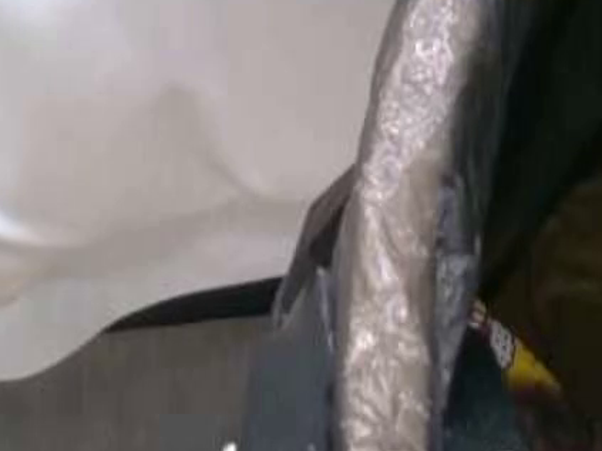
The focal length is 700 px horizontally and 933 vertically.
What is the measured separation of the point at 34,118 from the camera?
0.267 metres

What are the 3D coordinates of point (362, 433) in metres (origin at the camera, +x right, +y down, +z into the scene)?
(0.009, 0.023, 0.101)

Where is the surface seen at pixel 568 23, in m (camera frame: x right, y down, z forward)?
(0.064, -0.036, 0.170)

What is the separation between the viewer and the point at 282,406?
0.370 ft

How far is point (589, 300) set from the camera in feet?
0.741

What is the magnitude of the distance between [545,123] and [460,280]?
84 millimetres

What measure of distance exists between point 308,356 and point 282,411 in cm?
1.1

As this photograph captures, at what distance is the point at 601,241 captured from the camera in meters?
0.219

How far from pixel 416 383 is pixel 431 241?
18 millimetres

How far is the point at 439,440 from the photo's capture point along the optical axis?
10.2cm

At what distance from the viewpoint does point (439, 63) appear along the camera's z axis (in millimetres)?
118

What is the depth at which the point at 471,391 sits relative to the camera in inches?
4.49

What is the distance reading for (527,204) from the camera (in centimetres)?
20.0

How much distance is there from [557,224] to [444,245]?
118mm

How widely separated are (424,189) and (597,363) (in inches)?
5.94

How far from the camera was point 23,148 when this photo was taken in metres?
0.272

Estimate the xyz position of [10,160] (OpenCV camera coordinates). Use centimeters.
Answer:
(-11.3, -1.9, 27.2)
